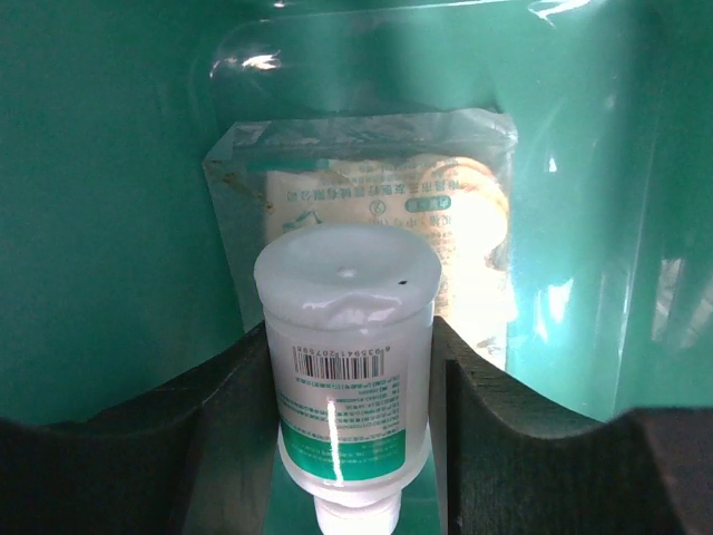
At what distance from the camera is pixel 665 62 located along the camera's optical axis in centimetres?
13.6

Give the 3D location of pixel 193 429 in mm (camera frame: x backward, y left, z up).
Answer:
(-73, 25, -25)

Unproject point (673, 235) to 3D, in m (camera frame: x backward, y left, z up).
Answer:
(-0.142, -0.097, 0.010)

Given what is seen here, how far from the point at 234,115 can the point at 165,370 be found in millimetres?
80

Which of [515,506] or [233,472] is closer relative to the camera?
[515,506]

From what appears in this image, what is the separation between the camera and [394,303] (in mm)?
104

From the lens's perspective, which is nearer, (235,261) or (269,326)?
(269,326)

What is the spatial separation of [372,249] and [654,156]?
98 millimetres

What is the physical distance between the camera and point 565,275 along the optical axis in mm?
169

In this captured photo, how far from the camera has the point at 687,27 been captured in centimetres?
12.6

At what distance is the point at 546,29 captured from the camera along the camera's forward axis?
139 mm

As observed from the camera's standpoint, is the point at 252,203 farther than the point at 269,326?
Yes

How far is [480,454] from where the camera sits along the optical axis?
7.1 centimetres

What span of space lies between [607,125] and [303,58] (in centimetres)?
9.8

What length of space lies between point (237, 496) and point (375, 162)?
0.326ft

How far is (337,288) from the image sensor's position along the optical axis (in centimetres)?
10.6

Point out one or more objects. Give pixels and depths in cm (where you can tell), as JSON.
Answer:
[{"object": "green label", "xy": [344, 455], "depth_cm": 11.7}, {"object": "clear packet", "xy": [398, 201]}]

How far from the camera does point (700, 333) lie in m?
0.134
